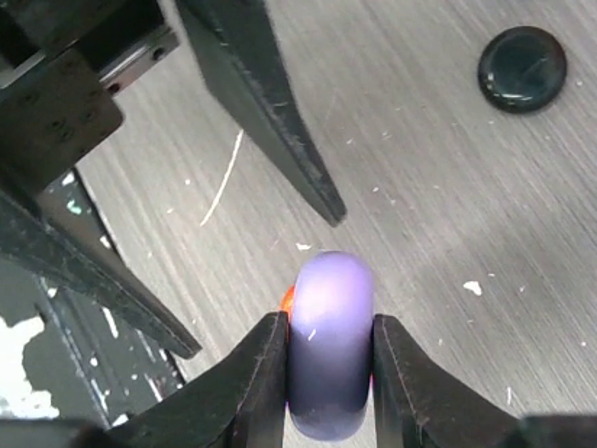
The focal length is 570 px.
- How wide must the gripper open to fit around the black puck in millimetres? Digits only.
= 46
